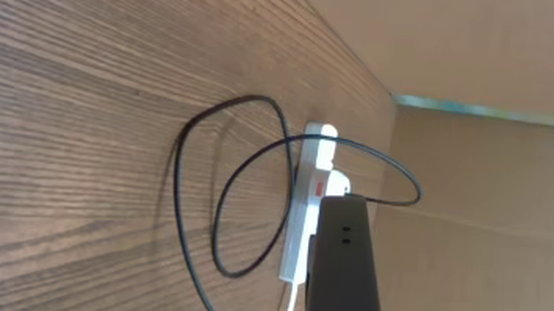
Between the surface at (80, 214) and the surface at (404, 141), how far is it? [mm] 803mm
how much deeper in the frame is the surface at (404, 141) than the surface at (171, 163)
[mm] 618mm
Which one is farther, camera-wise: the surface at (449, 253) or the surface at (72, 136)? the surface at (449, 253)
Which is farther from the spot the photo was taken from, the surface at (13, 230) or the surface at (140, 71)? the surface at (140, 71)
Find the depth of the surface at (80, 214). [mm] 342mm
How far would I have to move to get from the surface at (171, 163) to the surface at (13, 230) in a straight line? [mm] 143mm
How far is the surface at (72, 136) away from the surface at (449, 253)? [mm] 816mm
